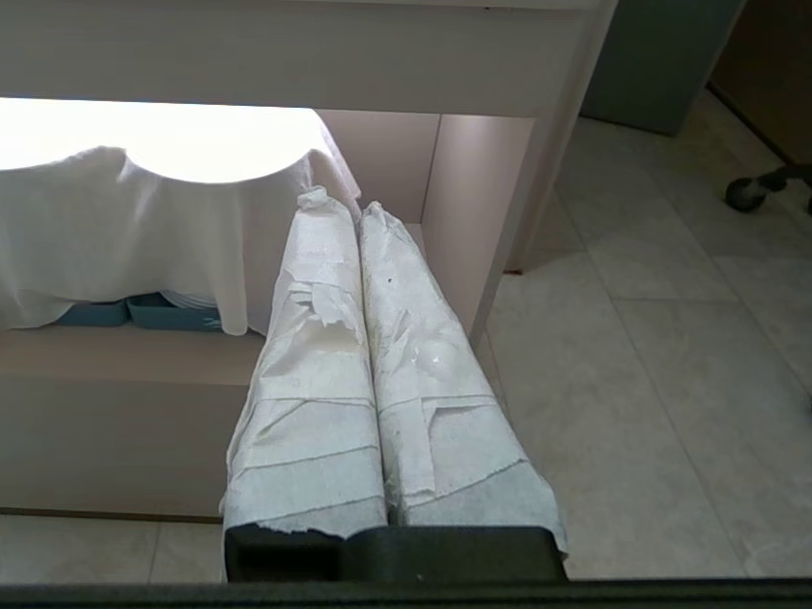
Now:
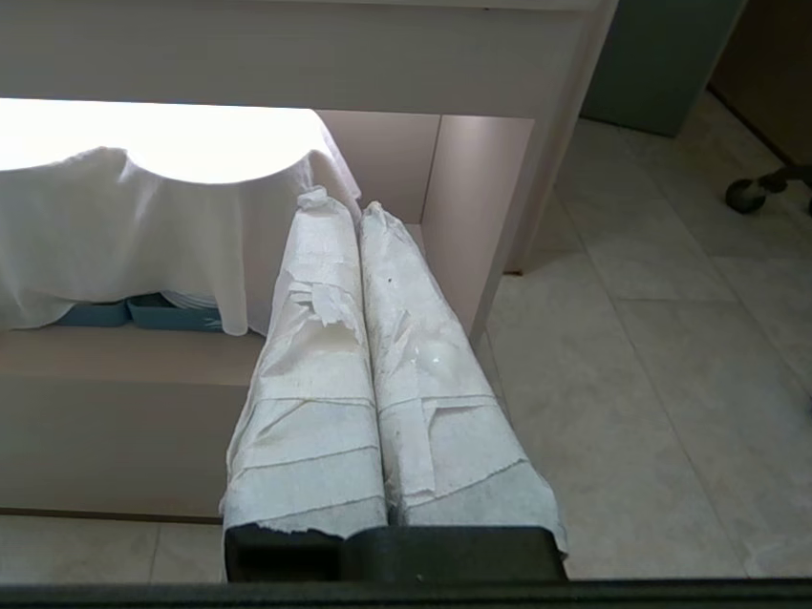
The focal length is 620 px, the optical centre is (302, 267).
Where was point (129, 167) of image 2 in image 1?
[128, 166]
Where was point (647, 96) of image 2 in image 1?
[647, 95]
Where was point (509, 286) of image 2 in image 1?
[509, 286]
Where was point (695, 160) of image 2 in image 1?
[695, 159]
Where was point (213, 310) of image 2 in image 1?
[213, 310]
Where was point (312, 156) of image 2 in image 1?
[312, 155]
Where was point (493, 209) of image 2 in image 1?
[493, 209]
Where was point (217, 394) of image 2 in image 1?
[217, 394]
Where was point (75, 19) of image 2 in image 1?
[74, 18]
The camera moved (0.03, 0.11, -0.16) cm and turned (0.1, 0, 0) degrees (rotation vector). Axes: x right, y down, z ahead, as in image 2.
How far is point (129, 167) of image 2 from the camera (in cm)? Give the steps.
Same point in image 1: (128, 166)
Lens distortion: small
With the camera's turn undone = (128, 166) rotated by (-0.1, 0, 0) degrees = (128, 167)
Disparity in x = 128 - 129 = -1 px, too small to triangulate
Depth by eye ~ 73.5 cm
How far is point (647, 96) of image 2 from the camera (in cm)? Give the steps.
Same point in image 1: (647, 95)
Lens distortion: small
With the camera's turn undone = (647, 95) rotated by (-0.1, 0, 0) degrees = (647, 96)
Disparity in x = 647 - 647 = 0 px, too small to triangulate
Depth by eye ~ 204.7 cm
